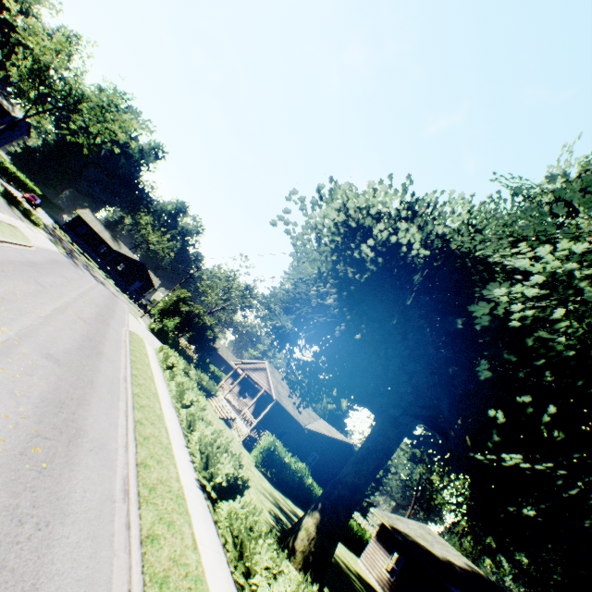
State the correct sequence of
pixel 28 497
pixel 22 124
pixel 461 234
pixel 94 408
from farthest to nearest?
1. pixel 22 124
2. pixel 461 234
3. pixel 94 408
4. pixel 28 497

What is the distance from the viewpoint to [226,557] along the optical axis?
26.3 feet

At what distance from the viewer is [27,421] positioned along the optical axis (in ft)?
20.7

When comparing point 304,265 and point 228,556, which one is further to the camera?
point 304,265

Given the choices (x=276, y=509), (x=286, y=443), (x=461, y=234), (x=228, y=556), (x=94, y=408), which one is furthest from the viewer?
(x=286, y=443)

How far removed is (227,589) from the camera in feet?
22.7

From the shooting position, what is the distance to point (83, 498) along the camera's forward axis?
19.1ft

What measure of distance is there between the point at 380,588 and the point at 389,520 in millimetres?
4203

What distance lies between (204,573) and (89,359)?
934cm

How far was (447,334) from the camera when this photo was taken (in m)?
12.2

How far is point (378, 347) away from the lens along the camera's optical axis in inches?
455

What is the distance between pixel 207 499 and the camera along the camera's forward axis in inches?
398

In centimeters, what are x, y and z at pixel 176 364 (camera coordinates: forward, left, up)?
(2327, 942, -542)

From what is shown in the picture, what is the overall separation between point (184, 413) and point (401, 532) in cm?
1930

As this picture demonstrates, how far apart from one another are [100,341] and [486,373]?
1768 centimetres

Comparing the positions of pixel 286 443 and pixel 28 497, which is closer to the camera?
pixel 28 497

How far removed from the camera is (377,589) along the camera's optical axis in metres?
20.9

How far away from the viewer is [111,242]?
2507 inches

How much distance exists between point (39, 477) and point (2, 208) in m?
29.8

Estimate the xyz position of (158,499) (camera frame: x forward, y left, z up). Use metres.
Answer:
(7.70, 3.57, -5.28)

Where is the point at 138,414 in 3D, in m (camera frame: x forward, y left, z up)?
(11.30, 6.02, -4.54)

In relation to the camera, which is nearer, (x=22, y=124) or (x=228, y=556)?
(x=228, y=556)

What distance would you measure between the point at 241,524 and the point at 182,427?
6971 millimetres
